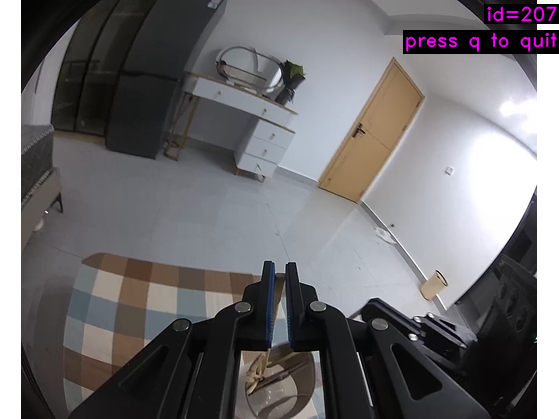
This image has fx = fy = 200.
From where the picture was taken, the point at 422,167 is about 2.1m away.
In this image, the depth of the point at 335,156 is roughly 2.3m.
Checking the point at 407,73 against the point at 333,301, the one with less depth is the point at 333,301.
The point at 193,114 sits 1.4m from the camera.
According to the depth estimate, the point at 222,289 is 0.4m from the camera.
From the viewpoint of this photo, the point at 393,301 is 1.3m away.
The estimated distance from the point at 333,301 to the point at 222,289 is 0.8m.
